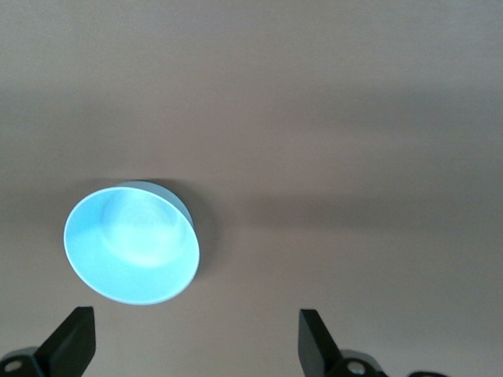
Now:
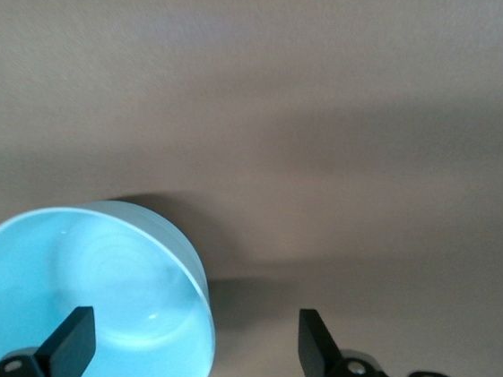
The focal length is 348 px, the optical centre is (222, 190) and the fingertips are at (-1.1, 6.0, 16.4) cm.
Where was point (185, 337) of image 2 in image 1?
[179, 259]
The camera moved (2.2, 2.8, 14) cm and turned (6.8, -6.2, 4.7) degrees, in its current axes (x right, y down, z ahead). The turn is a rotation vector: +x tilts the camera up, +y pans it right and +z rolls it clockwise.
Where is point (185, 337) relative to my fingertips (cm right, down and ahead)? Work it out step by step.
Same point in image 1: (179, 259)
Lens distortion: small
With the camera's turn undone = (179, 259) rotated by (-6.8, 6.2, -4.7) degrees = (224, 304)
Shift in x = 224 - 185 = 39 px
Pixels from centre = 224 - 222 = 2 px
Depth = (focal length * move right - pixels from centre * move ahead) / shift = (348 * 2.2 - 2 * 14) / 39 = (765.6 - 28) / 39 = 737.6 / 39 = 18.9 cm
Right of the camera = (x - centre x) * depth / focal length = (185 - 222) * 18.9 / 348 = -2.0 cm
Down from the camera = (y - centre y) * depth / focal length = (337 - 190) * 18.9 / 348 = 8.0 cm
From the fingertips = (right, down, depth) - fingertips = (-2.0, 8.0, 18.9) - (-1.1, 6.0, 16.4) = (-0.9, 2.0, 2.5) cm
Is that point where the fingertips would close? no
